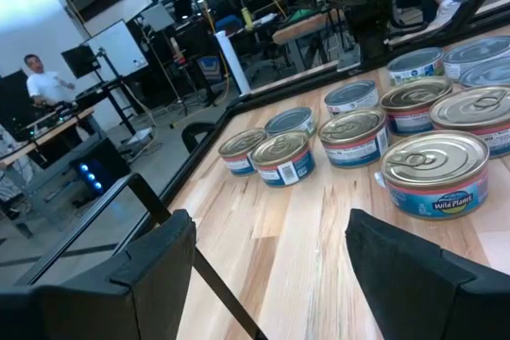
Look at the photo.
Q1. Would the blue-labelled tin at (235, 150) need to move right to be level horizontally with the gripper, the gripper staying put? (Y/N)
A1. Y

Q2. Left or right: in which direction does the label at (445, 204) need to move to be horizontally centred, with the camera kept still?
A2. left

Q3. To reach where the label at (445, 204) sits, must the blue-labelled tin at (235, 150) move closer to the camera or farther from the camera?
A3. closer

Q4. To bring the label at (445, 204) over to the blue-labelled tin at (235, 150), does the robot need to move it down or up in the image?
A4. up

